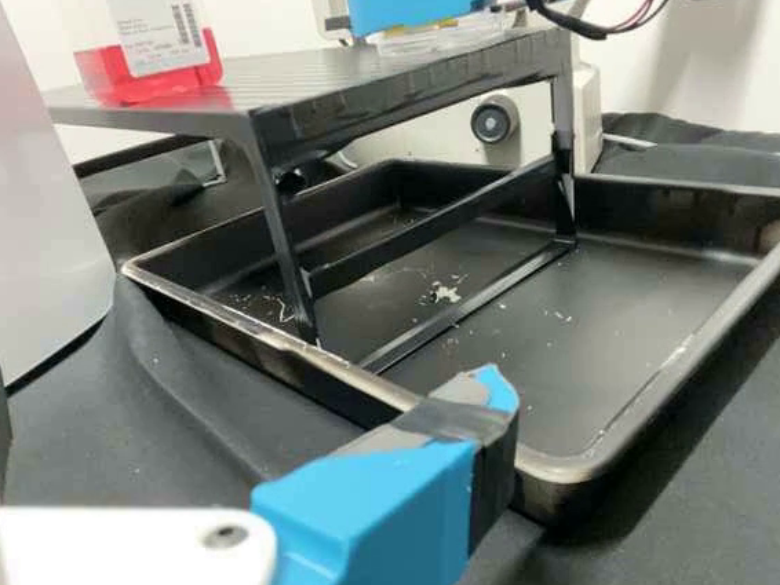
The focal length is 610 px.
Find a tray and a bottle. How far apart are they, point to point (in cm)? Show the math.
Tray: pixel (600, 336), depth ≈ 34.8 cm
Bottle: pixel (144, 41), depth ≈ 36.7 cm
Gap in the image plane ≈ 31.5 cm
Depth gap = 36.7 - 34.8 = 1.9 cm
Distance = √(gap in the image plane² + depth gap²) = √(31.5² + 1.9²) = 31.6 cm
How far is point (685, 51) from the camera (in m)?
0.645
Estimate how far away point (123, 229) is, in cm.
57.1
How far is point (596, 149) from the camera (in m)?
0.631
